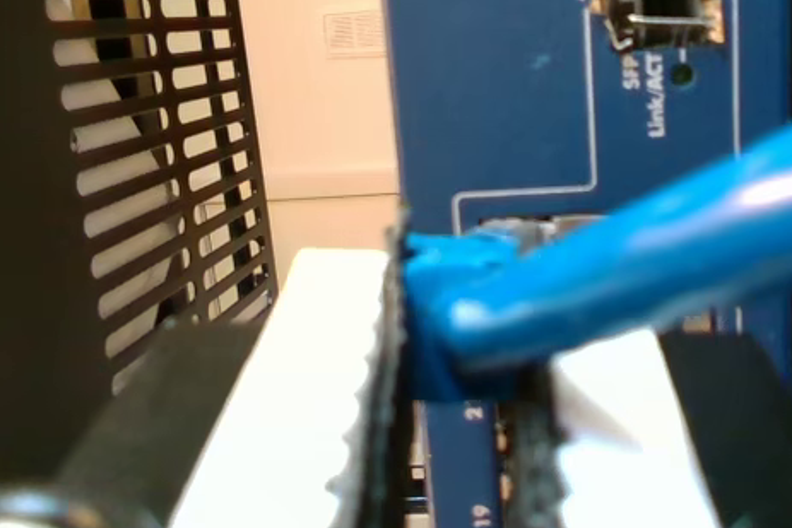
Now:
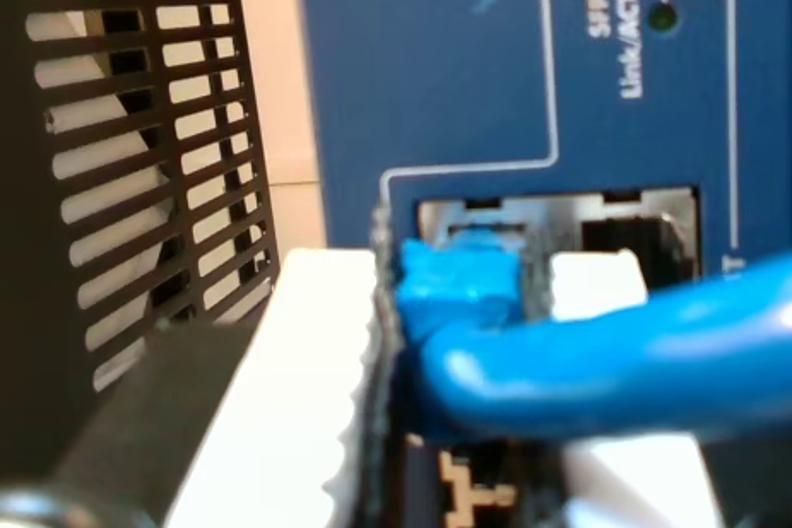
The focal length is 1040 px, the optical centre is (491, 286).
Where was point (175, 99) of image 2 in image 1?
[183, 120]
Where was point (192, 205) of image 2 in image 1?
[198, 221]
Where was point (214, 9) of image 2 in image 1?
[216, 34]
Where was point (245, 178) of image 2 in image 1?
[245, 195]
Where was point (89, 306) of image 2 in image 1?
[108, 316]
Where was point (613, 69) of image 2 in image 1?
[642, 114]
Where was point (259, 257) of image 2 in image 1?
[257, 271]
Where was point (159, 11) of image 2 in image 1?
[169, 36]
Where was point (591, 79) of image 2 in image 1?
[624, 122]
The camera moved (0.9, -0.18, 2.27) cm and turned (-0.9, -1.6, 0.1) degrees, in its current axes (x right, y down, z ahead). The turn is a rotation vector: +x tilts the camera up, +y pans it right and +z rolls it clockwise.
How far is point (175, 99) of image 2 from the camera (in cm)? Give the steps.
Match in image 1: (183, 120)
Lens distortion: small
With the camera's turn undone = (183, 120) rotated by (0.9, 1.6, -0.1) degrees = (213, 105)
Parallax in x = 213 − 175 = 38 px
Pixels from centre = 213 − 491 = -278 px
Depth = (focal length × move right − pixels from centre × move ahead) ÷ parallax = (1040 × 0.9 − (-278) × 2.27) ÷ 38 = (936 − (-631.06)) ÷ 38 = 1567.06 ÷ 38 = 41.2 cm
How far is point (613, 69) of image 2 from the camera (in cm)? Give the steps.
Match in image 1: (642, 114)
Lens distortion: small
With the camera's turn undone = (642, 114) rotated by (0.9, 1.6, -0.1) degrees = (672, 96)
Parallax in x = 672 − 613 = 59 px
Pixels from centre = 672 − 491 = 181 px
Depth = (focal length × move right − pixels from centre × move ahead) ÷ parallax = (1040 × 0.9 − 181 × 2.27) ÷ 59 = (936 − 410.87) ÷ 59 = 525.13 ÷ 59 = 8.9 cm
